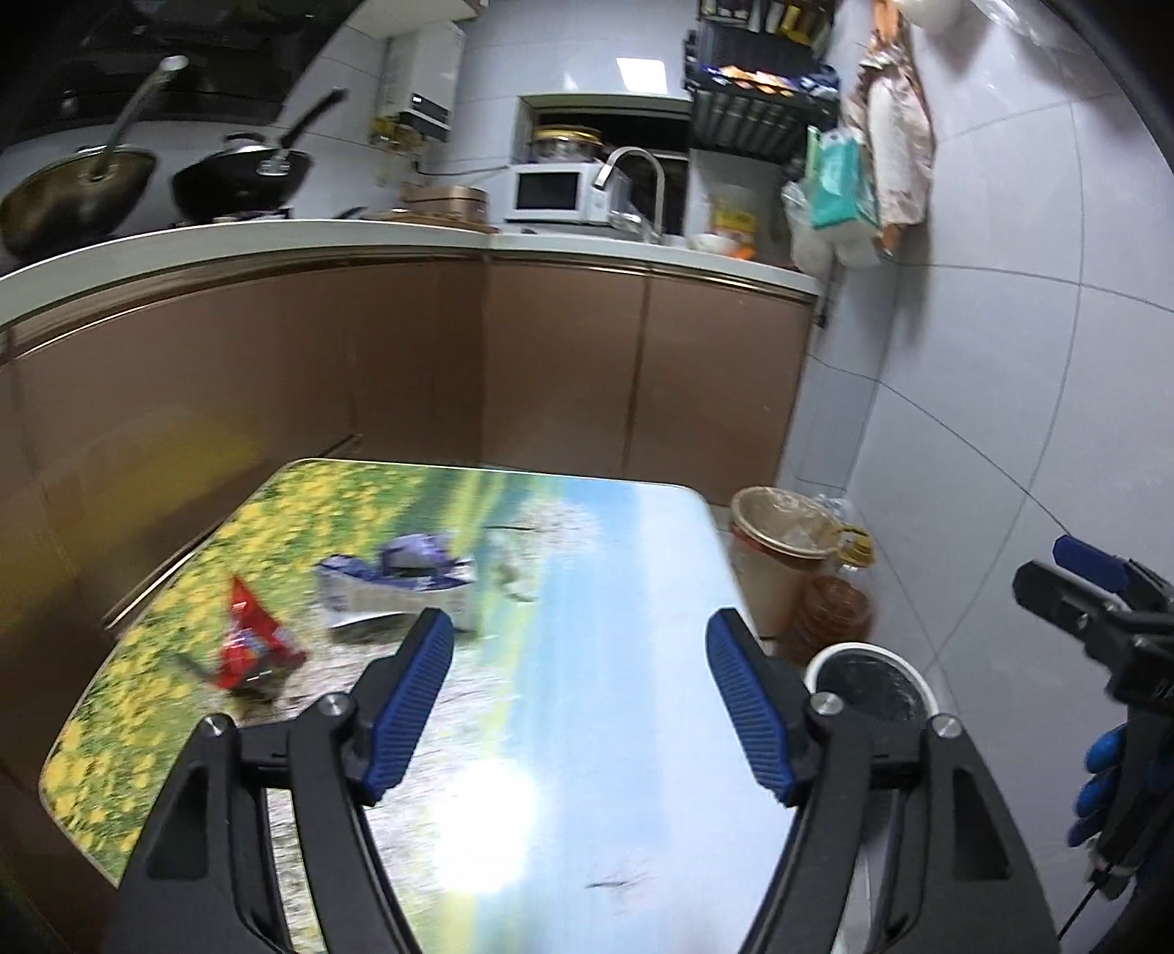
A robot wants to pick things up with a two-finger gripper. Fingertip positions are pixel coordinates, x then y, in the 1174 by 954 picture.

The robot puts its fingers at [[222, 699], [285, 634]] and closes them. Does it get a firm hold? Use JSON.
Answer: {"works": false, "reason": "slips"}

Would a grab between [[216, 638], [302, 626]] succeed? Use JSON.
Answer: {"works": true}

